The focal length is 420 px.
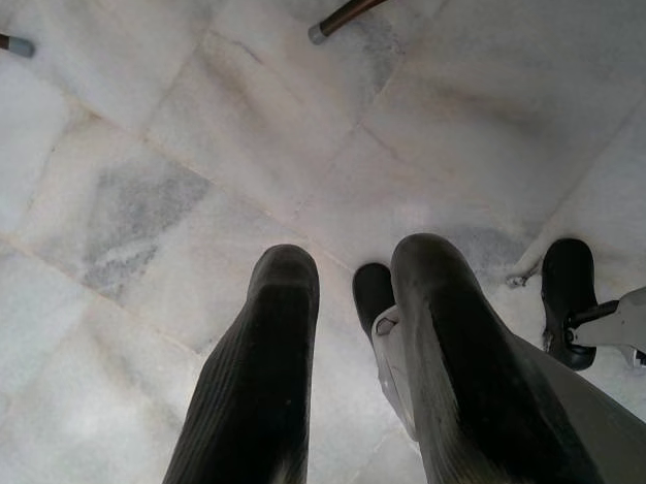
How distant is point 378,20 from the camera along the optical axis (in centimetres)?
64.9

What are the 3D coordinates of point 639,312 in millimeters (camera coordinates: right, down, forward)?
(322, 72, 420)

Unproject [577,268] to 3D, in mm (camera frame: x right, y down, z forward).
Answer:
(367, 39, 597)

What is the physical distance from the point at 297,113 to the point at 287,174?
10.1cm

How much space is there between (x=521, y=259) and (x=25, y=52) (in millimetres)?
852

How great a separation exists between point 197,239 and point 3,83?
0.415 metres

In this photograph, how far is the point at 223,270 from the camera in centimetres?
66.3

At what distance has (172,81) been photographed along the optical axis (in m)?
0.670

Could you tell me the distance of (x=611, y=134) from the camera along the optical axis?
2.086ft

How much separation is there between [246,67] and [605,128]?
569 mm

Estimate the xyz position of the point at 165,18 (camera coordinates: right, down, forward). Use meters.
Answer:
(-0.252, -0.358, 0.668)

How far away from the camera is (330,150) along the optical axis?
65.5 cm

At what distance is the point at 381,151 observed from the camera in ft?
2.142

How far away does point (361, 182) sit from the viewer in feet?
2.120

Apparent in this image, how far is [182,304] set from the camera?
0.668 meters

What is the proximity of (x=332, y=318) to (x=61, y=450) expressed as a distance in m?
0.502

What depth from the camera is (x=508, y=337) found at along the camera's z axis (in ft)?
0.253

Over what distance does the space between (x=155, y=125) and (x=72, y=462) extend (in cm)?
57.0
